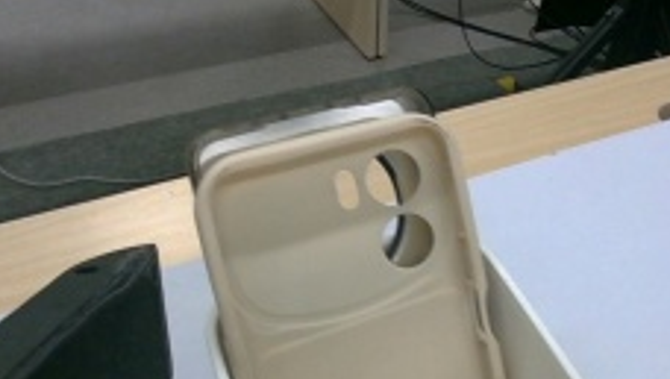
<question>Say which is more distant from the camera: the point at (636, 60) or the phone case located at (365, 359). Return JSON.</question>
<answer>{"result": "point at (636, 60)"}</answer>
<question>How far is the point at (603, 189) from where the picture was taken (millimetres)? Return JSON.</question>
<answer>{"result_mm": 384}</answer>
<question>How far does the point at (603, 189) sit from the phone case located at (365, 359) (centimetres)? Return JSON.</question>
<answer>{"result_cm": 24.8}</answer>
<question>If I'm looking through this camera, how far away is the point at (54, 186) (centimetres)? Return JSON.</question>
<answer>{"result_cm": 149.3}</answer>
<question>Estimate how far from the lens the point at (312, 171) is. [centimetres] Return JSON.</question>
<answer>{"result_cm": 19.3}</answer>
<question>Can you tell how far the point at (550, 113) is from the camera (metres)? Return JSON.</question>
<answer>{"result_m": 0.489}</answer>
